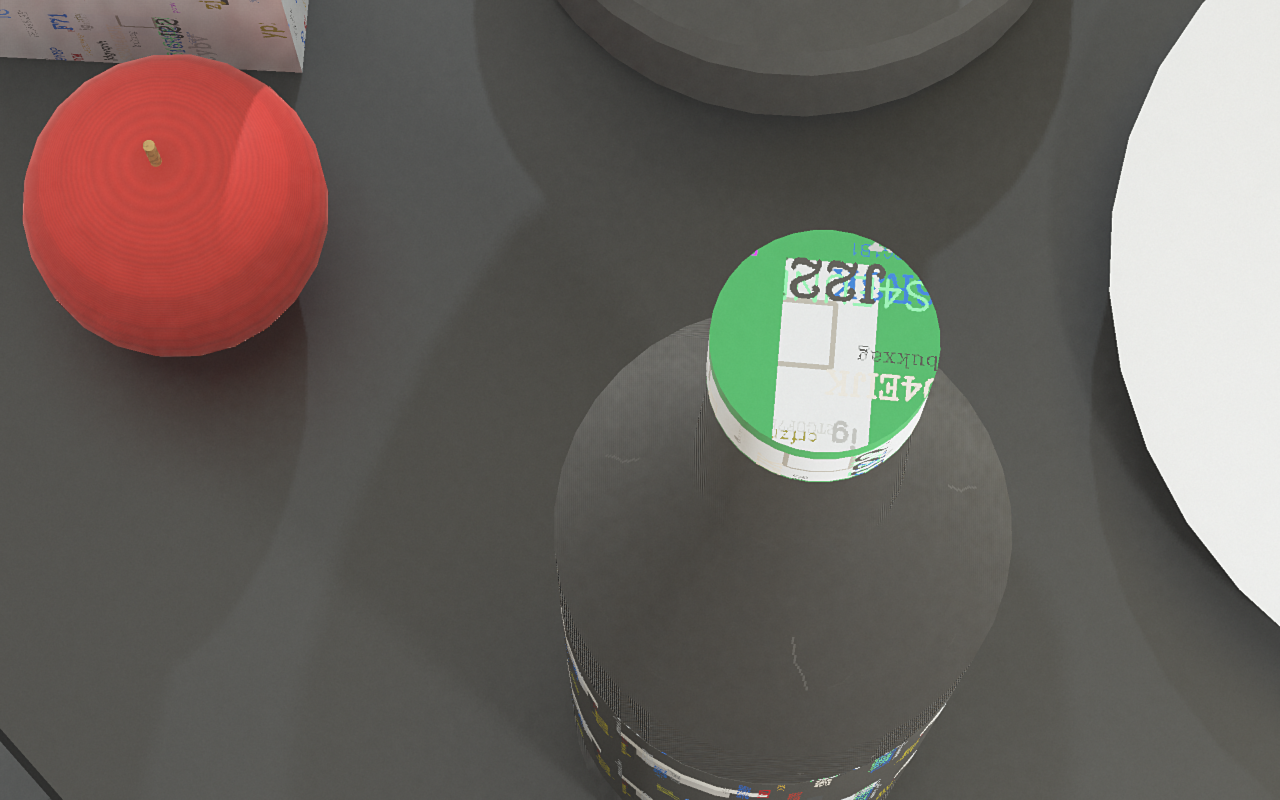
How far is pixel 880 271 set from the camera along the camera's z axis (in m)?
0.405

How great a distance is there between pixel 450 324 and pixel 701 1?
94 millimetres

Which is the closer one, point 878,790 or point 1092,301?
point 878,790

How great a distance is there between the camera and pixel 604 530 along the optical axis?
1.623 feet

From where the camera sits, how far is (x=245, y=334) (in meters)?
0.685

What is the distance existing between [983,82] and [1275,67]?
67mm

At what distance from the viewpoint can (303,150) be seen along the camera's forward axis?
0.680 meters

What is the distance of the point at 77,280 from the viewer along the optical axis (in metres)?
0.669

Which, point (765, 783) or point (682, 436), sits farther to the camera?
point (765, 783)

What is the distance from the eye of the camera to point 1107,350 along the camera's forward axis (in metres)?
0.715

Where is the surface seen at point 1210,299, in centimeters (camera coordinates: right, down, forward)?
(13.0, -2.3, 70.5)

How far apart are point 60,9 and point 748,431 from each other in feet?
1.121

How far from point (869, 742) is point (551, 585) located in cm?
20.0

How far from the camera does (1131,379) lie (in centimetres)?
69.1

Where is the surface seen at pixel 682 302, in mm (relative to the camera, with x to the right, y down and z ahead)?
(10, -23, 718)

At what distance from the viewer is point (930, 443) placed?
0.479m

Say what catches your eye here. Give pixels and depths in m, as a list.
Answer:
- bottle [779, 539]: 0.451 m

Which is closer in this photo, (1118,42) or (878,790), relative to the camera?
(878,790)
